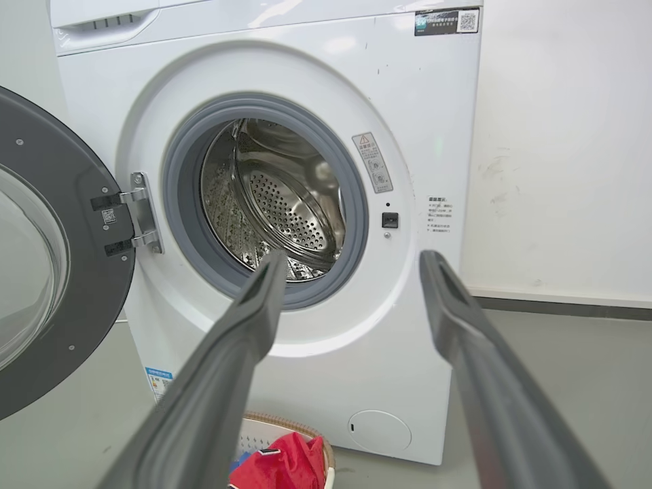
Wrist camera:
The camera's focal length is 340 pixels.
What is the depth value of the spot at pixel (267, 236)?
Approx. 0.970 meters.
Looking at this photo, what's the depth of the spot at pixel (13, 79)?
Approx. 1.036 meters.
Identify whichever of the spot at pixel (330, 313) and the spot at pixel (606, 377) lies farther from the camera.
The spot at pixel (606, 377).
Roughly how far is the spot at pixel (603, 152) from the spot at pixel (330, 313) in the actual scene?
Approx. 0.854 meters.
Work out whether the spot at pixel (464, 66) or the spot at pixel (603, 152) is the more distant one.
The spot at pixel (603, 152).
Guess how far the spot at pixel (617, 187) is from the lens.
Approx. 0.851 meters.
